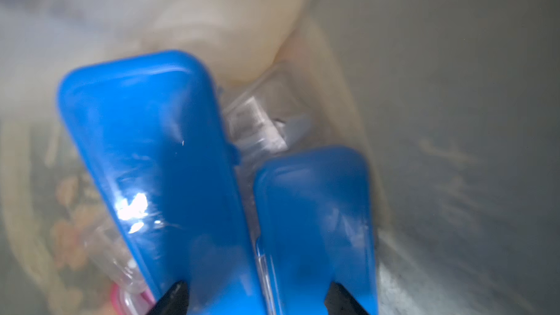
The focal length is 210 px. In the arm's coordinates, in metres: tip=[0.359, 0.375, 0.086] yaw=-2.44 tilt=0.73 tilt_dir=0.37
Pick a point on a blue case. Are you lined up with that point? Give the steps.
Blue case: at (140, 111)
Where the gripper would land if it went straight down: (266, 288)
Gap right in the picture ~ -0.034 m
Gap up in the picture ~ 0.074 m
Picture right, in the arm's axes = (cos(yaw), sin(yaw)) = (cos(-2.44), sin(-2.44)) = (-0.764, -0.645)
Picture up, in the arm's axes = (-sin(yaw), cos(yaw)) = (0.645, -0.764)
Move = gap right * picture right + gap up * picture up = -0.034 * (-0.764, -0.645) + 0.074 * (0.645, -0.764) = (0.074, -0.035) m
Target = tip + move = (0.359, 0.375) + (0.074, -0.035) = (0.433, 0.340) m
Length of the move = sqrt(0.074**2 + (-0.035)**2) = 0.082 m
Lined up (within 0.02 m)? 0.082 >= 0.02, so no
